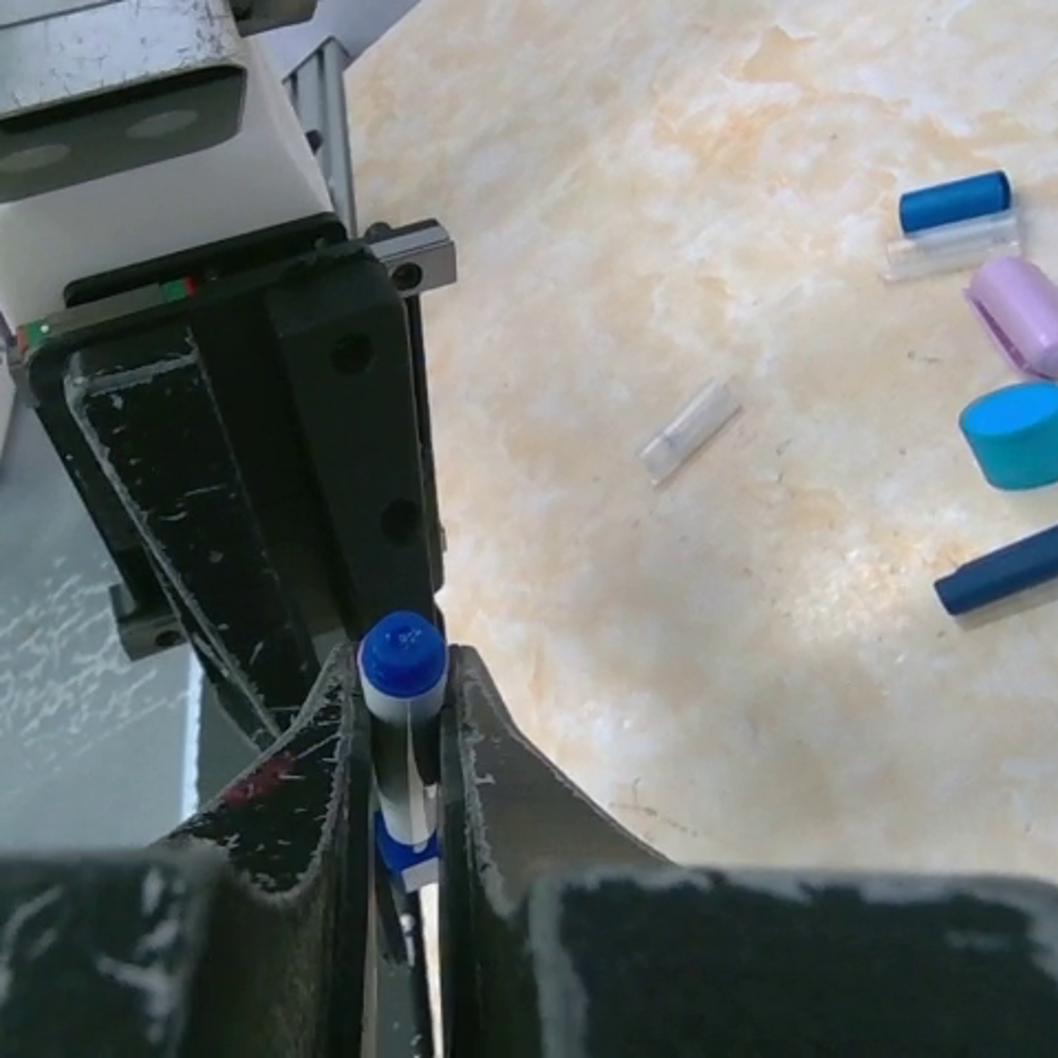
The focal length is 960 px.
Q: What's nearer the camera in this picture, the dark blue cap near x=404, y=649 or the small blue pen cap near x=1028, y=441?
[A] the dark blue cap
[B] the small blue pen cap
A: A
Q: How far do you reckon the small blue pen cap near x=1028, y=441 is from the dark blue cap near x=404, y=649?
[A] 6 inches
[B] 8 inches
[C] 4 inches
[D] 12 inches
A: B
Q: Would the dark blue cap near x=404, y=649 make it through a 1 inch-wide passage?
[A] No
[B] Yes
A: B
